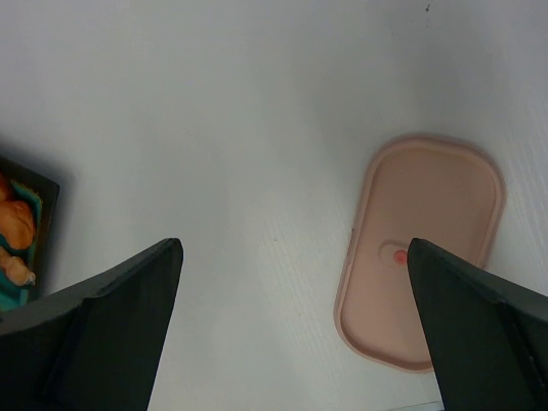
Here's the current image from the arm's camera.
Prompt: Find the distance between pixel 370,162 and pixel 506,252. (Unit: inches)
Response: 4.8

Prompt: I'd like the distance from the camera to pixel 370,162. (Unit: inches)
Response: 12.3

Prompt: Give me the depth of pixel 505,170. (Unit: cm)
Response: 27.8

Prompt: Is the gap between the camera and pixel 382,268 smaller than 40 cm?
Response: Yep.

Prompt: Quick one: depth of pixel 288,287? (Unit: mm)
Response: 355

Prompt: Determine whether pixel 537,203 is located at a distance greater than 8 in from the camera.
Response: Yep.

